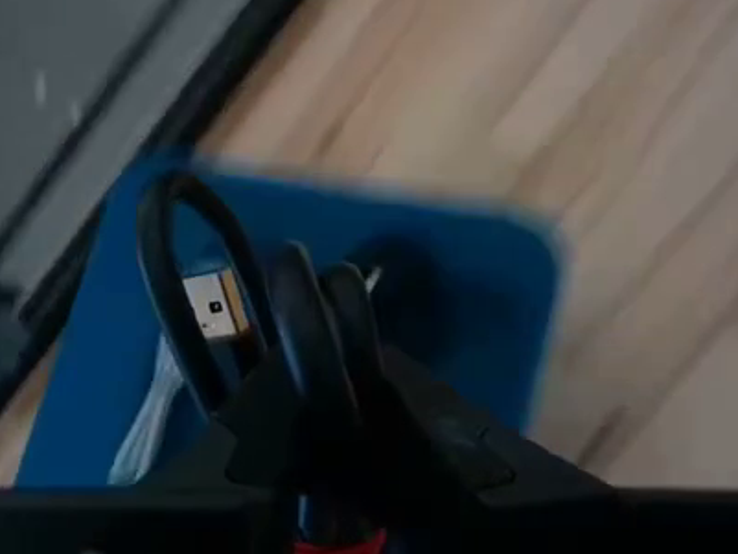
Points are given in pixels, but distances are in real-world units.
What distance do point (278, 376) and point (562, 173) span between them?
22.5 centimetres

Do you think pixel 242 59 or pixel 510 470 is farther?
pixel 242 59

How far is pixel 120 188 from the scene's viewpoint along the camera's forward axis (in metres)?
0.27

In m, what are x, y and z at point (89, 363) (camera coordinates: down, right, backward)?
(0.042, -0.134, -0.271)

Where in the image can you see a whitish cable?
(140, 440)

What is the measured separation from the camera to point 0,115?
146.6 centimetres

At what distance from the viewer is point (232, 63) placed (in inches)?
13.16

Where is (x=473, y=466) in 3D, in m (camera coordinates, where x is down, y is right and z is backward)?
(0.020, 0.011, -0.066)

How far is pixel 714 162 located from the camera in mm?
266

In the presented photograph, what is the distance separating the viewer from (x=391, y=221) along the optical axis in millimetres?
244

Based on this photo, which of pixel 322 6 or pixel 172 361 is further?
pixel 322 6

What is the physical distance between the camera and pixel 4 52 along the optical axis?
5.043 feet

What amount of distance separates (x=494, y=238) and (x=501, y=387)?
6.6 cm

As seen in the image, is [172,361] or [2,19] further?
[2,19]

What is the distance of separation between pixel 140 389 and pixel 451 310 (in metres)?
0.17

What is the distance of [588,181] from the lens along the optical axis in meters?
0.28

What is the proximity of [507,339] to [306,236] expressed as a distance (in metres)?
0.10

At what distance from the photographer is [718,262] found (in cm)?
25.7
